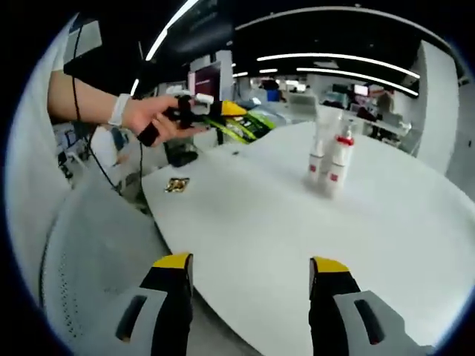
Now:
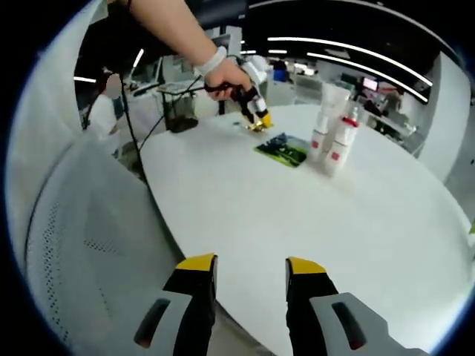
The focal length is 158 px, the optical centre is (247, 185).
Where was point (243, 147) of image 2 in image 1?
[244, 176]
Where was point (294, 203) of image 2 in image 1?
[298, 230]
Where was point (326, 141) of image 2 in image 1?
[323, 163]
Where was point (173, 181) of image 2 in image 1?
[179, 217]
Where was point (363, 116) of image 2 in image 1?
[358, 124]
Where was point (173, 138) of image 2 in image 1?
[175, 172]
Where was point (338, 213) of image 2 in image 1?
[341, 234]
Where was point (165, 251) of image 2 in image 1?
hidden
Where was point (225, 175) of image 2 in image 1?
[229, 209]
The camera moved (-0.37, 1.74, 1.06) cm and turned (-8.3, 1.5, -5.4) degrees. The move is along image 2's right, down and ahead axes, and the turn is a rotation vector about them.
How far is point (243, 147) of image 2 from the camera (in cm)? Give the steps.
Same point in image 1: (244, 176)
Lens distortion: small
Without the rotation = (244, 176) rotated by (8.3, -1.5, 5.4) degrees = (242, 152)
Shift in y = 152 - 147 = 5 px, too small to triangulate
Depth ~ 37.6 cm
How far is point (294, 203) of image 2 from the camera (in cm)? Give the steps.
Same point in image 1: (298, 230)
Lens distortion: small
Without the rotation = (298, 230) rotated by (8.3, -1.5, 5.4) degrees = (289, 210)
Shift in y = 210 - 203 = 7 px, too small to triangulate
Depth ~ 24.7 cm
